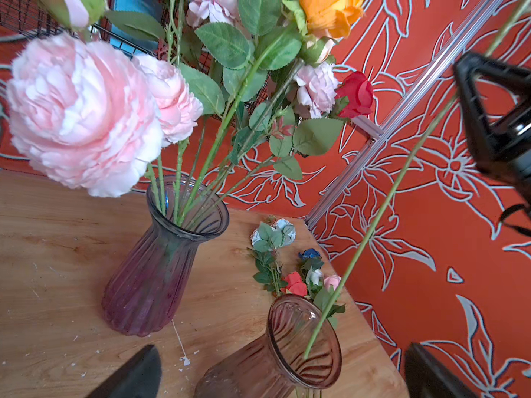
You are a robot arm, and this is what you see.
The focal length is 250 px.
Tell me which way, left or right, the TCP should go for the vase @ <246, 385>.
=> Left, that's it.
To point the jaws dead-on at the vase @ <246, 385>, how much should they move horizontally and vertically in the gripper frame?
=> It's 3.7 cm to the left and 20.6 cm down.
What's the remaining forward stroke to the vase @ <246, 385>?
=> The vase @ <246, 385>: 11.3 cm.
